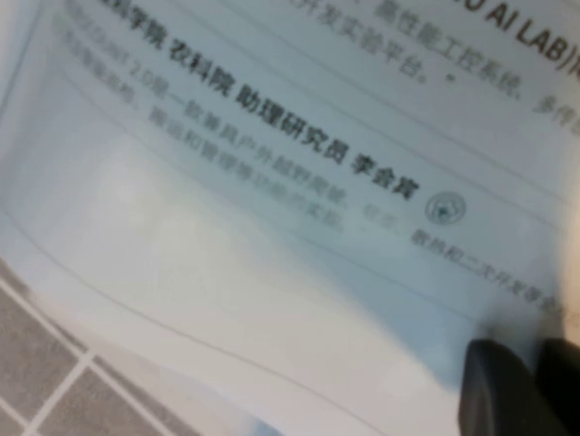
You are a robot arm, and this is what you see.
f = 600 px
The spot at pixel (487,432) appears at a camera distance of 8.7 cm.
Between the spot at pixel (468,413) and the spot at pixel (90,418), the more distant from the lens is the spot at pixel (90,418).
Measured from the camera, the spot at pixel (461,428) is 11.5 cm away.
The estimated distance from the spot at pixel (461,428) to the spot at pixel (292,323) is 3.8 cm.
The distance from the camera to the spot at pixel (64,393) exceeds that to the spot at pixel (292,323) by 7.0 cm.
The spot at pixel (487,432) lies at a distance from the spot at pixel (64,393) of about 14.7 cm.
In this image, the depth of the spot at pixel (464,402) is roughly 11.2 cm.
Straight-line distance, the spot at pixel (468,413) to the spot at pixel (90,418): 13.0 cm.
